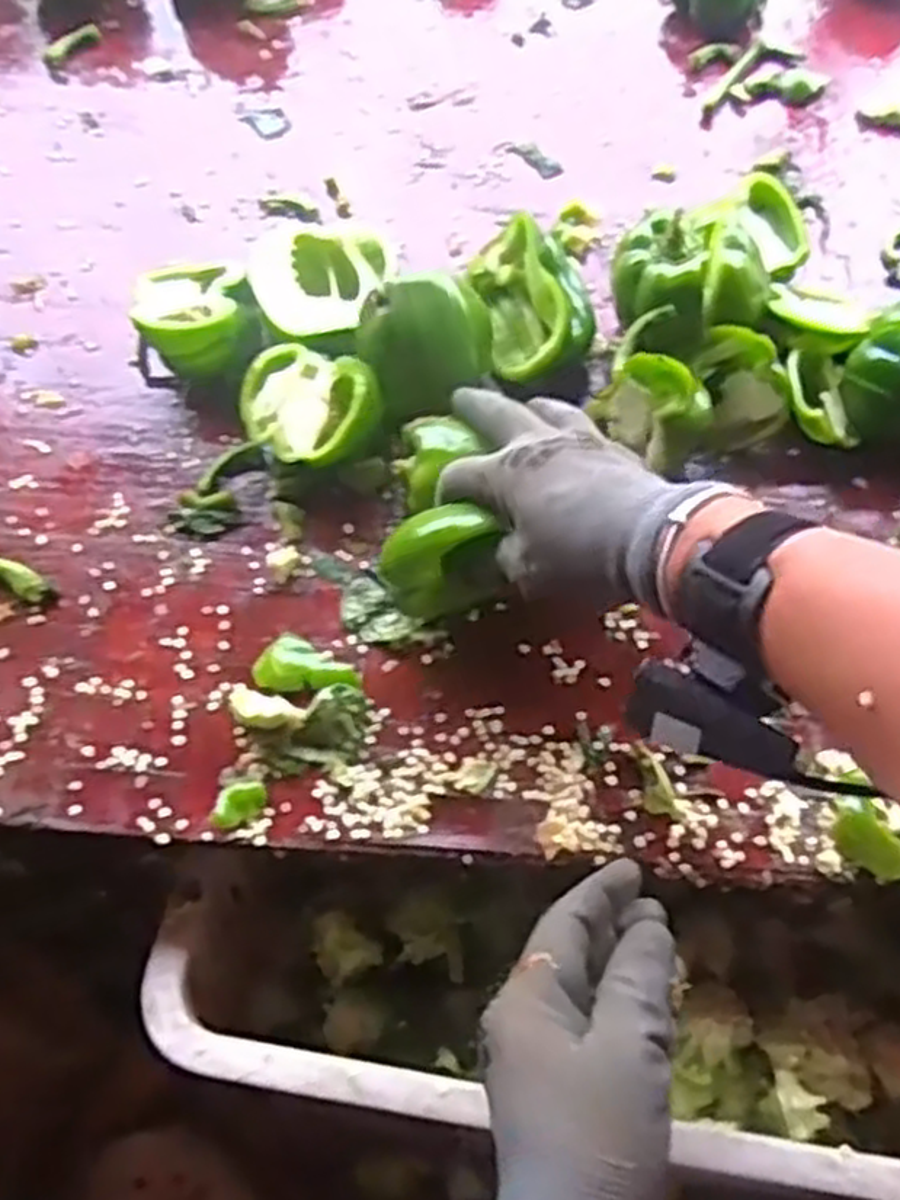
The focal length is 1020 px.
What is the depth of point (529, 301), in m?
0.535
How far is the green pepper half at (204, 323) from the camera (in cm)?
55.1
